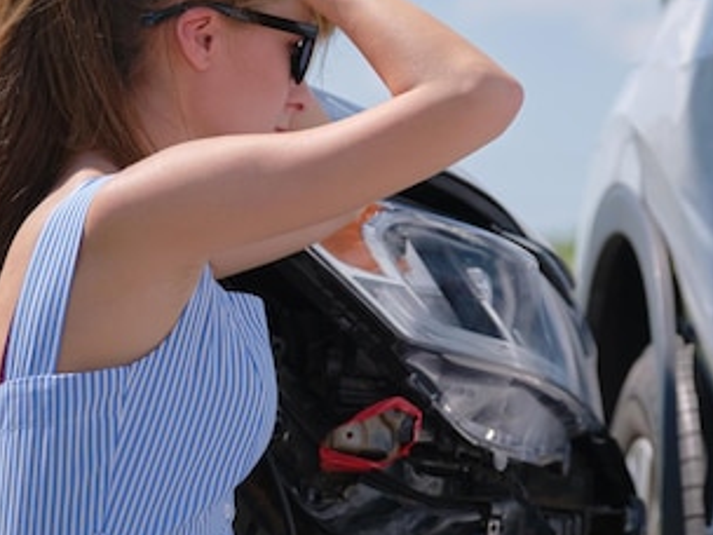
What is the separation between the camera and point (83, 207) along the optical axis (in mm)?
2223

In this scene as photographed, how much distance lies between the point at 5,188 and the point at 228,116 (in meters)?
0.29

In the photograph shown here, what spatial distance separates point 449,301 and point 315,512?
1.37ft

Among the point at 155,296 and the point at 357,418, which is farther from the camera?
the point at 357,418

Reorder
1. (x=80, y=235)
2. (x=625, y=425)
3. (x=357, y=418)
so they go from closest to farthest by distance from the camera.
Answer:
1. (x=80, y=235)
2. (x=357, y=418)
3. (x=625, y=425)

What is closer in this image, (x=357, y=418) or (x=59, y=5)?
(x=59, y=5)

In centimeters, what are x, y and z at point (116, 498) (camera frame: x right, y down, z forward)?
(-26, 25, 223)

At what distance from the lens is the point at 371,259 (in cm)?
311

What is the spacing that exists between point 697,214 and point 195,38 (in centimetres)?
174

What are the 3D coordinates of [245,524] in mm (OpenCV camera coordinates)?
(-165, 382, 3007)

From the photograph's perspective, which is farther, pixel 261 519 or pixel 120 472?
pixel 261 519

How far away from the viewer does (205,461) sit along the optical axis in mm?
2290

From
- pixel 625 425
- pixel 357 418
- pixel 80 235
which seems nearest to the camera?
pixel 80 235

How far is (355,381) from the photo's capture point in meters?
3.09

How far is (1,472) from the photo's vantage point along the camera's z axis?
225cm

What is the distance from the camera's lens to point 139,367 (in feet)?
7.36

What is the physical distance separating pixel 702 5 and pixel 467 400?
4.17 ft

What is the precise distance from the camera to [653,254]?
13.7 feet

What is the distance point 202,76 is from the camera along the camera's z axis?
2.50 meters

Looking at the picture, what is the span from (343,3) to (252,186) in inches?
14.2

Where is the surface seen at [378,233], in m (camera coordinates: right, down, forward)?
(0.04, -0.05, 3.19)

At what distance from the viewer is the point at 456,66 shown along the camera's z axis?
2.31 m

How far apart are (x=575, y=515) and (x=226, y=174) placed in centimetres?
143
